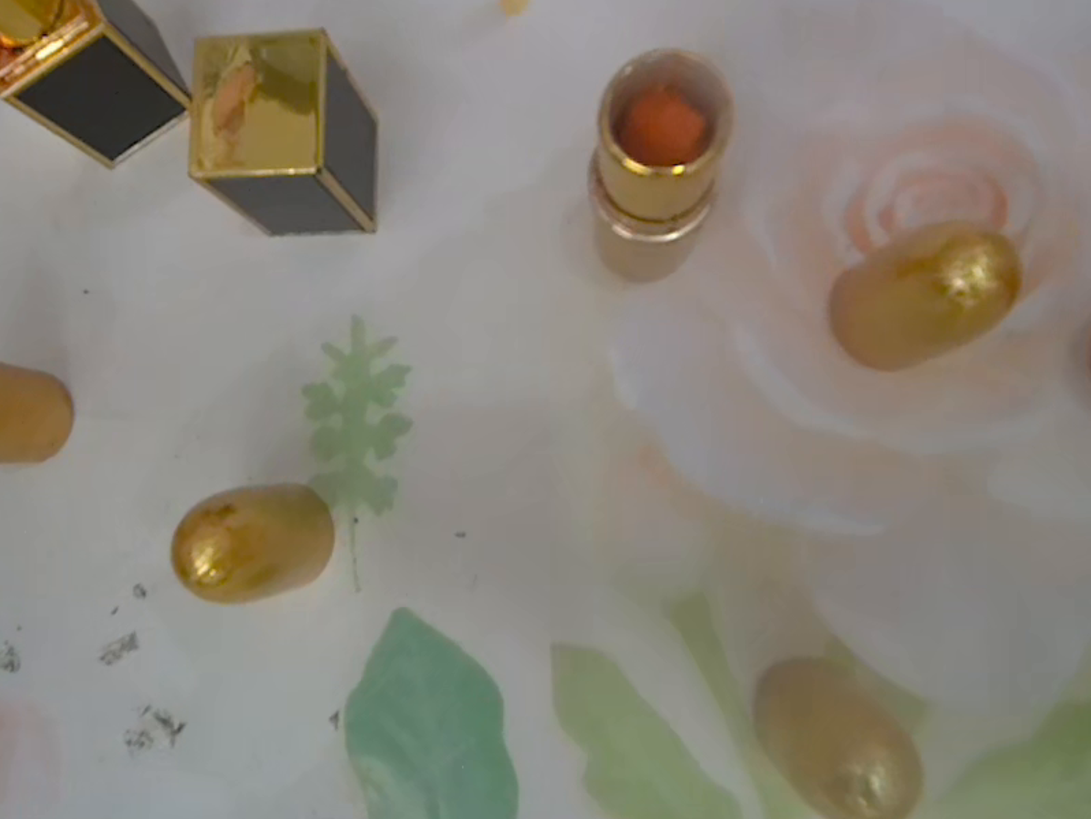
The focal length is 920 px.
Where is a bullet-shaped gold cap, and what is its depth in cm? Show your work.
Location: (257, 536)
Edges: (242, 489), (263, 596)
Size in the image = sqrt((263 - 242)**2 + (596 - 489)**2) = 109 px
Actual size ~ 1.7 cm
Distance from the camera = focal length * actual size / size in the image = 920 * 1.7 / 109 = 14.3 cm
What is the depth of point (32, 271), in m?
0.196
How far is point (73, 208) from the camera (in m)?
0.196
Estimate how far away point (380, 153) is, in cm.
18.5
